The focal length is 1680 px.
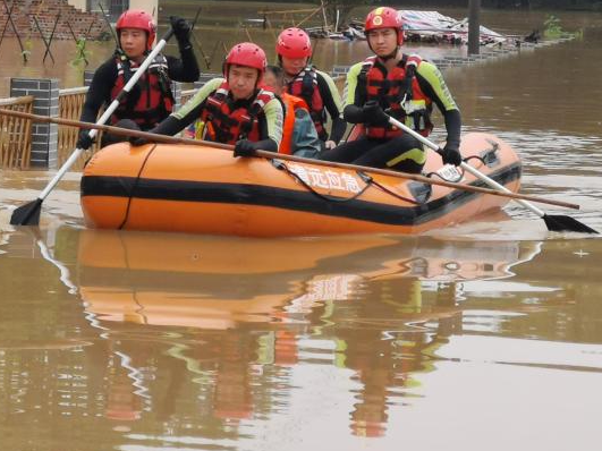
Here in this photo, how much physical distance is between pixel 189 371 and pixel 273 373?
1.18ft

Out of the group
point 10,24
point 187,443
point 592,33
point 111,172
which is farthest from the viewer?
point 592,33

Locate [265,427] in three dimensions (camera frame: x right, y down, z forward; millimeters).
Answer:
(-132, 762, 6338)

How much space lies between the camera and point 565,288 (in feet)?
31.9

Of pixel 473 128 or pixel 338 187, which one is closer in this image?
pixel 338 187

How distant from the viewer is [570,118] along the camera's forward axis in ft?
77.3

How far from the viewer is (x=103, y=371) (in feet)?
23.4

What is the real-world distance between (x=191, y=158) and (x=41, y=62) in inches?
864

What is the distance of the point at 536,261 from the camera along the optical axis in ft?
35.4

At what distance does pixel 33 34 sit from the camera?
4156 cm

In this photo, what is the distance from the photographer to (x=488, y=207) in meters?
13.3

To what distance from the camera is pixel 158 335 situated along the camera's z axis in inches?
310

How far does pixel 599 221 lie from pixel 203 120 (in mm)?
3174

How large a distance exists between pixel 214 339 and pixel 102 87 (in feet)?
14.9

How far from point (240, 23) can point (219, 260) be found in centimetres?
4321

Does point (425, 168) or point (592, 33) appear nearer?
point (425, 168)

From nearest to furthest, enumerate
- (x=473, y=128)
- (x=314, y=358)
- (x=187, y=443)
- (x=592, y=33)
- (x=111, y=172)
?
(x=187, y=443), (x=314, y=358), (x=111, y=172), (x=473, y=128), (x=592, y=33)

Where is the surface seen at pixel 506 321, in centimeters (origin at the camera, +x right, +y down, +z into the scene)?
(105, 49, 860)

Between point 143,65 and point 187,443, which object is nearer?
point 187,443

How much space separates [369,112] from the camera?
11.6 m

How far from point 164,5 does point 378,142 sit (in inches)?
2417

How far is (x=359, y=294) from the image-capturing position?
368 inches

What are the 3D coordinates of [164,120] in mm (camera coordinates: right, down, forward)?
(-938, -723, 11588)
